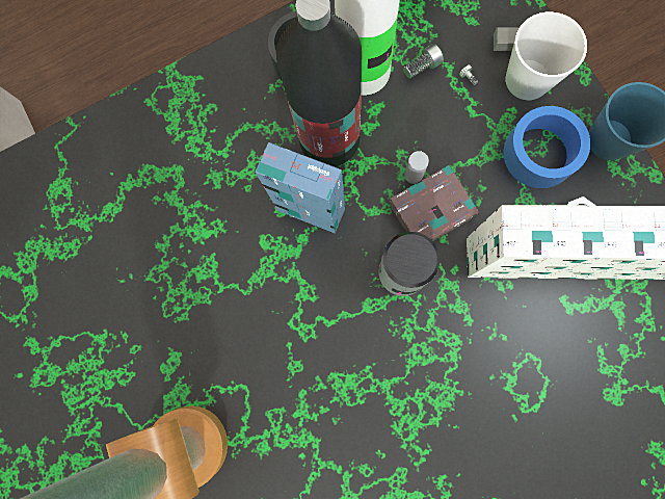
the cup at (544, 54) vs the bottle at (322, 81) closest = bottle
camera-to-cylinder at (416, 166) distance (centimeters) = 70
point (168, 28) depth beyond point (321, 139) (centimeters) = 115
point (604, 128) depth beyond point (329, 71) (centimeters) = 17
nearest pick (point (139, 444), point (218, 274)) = point (139, 444)
